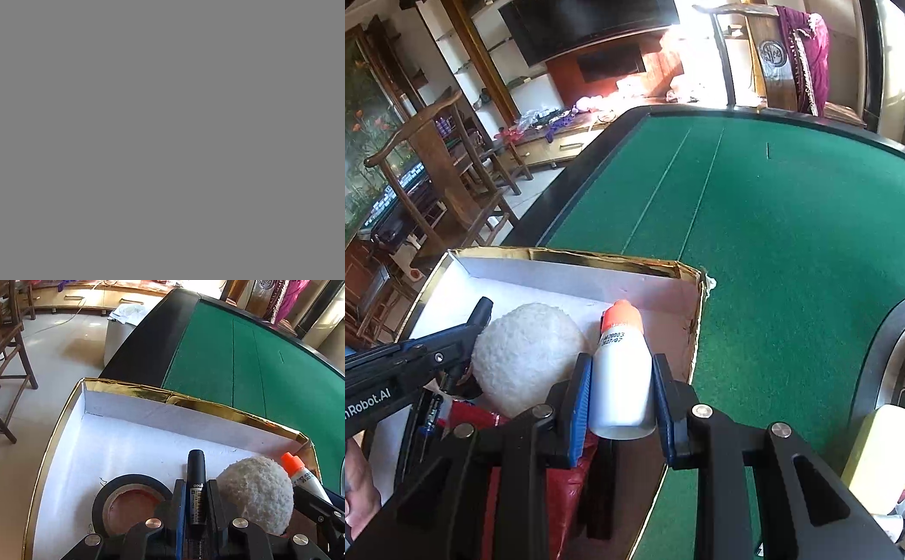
> Is the black marker pen at pixel x=196, y=487 out past 5cm from the camera?
yep
> Which object has the greater depth, the fluffy white ball at pixel x=256, y=493 or the spot at x=87, y=336?
spot at x=87, y=336
> Nearer to camera: the spot at x=197, y=410, or the spot at x=161, y=504?
spot at x=161, y=504
